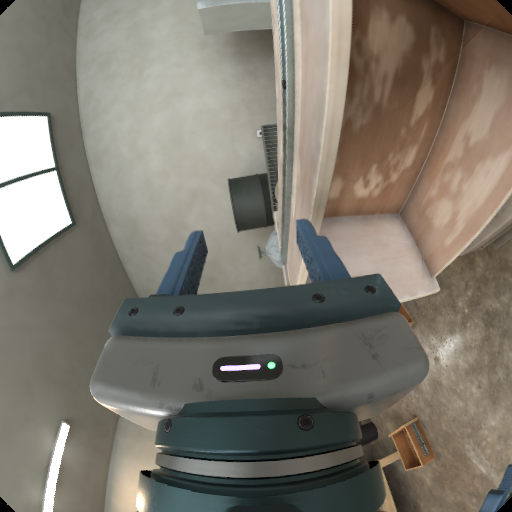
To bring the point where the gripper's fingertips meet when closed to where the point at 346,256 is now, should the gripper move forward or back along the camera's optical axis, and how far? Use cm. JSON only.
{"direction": "forward", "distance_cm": 23.0}

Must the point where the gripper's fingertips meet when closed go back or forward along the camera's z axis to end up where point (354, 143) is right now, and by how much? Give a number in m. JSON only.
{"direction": "forward", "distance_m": 0.130}

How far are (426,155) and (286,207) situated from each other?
1.102 ft

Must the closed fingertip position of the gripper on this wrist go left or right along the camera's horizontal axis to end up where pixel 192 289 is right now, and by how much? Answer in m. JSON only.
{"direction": "left", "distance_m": 0.033}

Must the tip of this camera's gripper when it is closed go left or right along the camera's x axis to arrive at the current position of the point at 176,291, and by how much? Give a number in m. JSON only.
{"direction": "left", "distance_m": 0.036}

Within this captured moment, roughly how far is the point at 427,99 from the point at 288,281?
420 mm

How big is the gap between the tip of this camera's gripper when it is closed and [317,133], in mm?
90

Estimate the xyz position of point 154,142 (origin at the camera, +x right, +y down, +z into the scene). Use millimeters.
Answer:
(-1256, -1404, 2155)

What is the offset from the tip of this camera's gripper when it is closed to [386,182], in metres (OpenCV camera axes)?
(0.274, -0.136, 0.199)

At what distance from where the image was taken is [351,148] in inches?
11.88

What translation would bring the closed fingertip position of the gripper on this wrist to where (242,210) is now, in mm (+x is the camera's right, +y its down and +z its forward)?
(-119, -399, 1736)

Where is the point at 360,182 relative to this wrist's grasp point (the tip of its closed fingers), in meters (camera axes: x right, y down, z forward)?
(0.209, -0.129, 0.201)

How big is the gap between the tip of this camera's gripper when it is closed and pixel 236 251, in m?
2.834

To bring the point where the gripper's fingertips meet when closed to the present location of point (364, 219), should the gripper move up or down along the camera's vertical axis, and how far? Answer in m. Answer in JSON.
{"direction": "up", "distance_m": 0.069}

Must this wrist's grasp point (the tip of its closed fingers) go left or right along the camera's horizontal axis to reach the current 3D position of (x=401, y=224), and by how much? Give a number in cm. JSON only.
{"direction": "right", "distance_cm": 35.7}

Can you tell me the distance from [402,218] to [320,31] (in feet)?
1.625

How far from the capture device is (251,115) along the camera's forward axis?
2.151 m

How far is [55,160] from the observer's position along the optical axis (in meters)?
1.425

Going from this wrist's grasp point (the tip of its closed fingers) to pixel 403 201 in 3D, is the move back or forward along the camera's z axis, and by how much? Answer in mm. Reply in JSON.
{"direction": "forward", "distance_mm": 245}

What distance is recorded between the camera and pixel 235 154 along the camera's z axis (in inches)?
93.12
